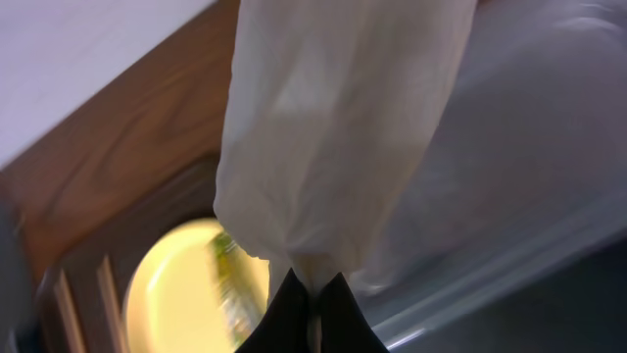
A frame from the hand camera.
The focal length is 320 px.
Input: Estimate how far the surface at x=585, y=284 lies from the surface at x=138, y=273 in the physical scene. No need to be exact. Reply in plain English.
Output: That's roughly 15 inches.
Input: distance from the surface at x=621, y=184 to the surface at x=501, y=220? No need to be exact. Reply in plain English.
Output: My estimate is 3 inches.
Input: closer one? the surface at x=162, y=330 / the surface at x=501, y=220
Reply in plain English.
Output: That's the surface at x=501, y=220.
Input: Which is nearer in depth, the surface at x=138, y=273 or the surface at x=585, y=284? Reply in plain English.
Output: That would be the surface at x=585, y=284.
